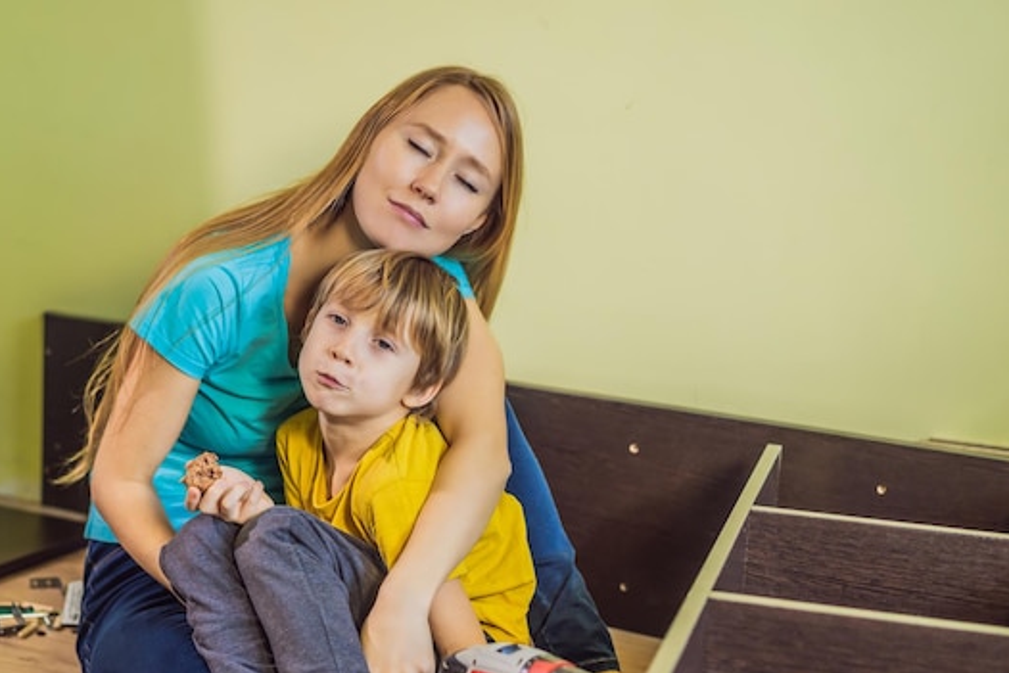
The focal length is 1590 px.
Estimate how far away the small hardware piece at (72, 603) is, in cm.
235.4
